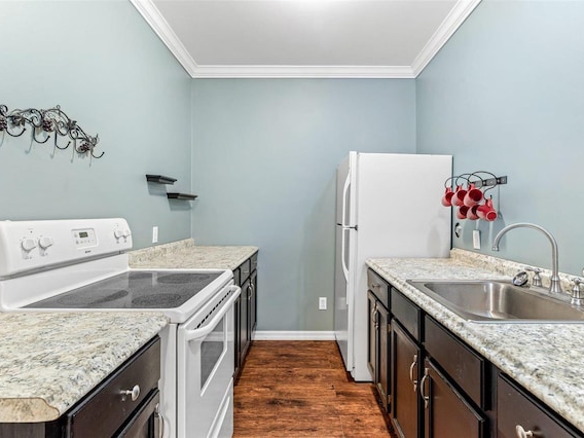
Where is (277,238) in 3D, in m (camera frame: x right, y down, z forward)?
(-0.14, 0.18, 3.05)

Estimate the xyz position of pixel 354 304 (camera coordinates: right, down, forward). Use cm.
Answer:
(44, 61, 228)

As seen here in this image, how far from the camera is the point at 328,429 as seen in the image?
1.79 meters

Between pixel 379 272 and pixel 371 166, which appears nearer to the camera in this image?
pixel 379 272

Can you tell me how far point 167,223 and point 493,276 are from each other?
2.19 m

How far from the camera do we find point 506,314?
141 centimetres

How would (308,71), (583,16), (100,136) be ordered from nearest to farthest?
(583,16) → (100,136) → (308,71)

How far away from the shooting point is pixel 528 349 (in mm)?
722

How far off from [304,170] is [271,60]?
101 cm

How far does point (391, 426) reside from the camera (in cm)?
182

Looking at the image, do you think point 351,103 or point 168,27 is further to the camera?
point 351,103

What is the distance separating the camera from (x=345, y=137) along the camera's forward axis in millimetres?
3020

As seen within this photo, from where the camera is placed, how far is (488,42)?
1.84 meters

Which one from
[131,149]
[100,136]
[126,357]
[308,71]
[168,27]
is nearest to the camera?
[126,357]

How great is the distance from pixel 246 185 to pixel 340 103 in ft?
3.88

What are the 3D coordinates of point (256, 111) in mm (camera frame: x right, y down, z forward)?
(-333, -1016, 3044)

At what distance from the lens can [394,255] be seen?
2217 millimetres

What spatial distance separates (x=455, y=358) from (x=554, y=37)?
55.3 inches

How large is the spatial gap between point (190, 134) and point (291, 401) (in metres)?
2.39

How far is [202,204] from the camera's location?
307 centimetres

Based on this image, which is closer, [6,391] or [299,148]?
[6,391]

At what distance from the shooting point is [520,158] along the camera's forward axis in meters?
1.57

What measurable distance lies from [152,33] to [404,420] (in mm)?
2770
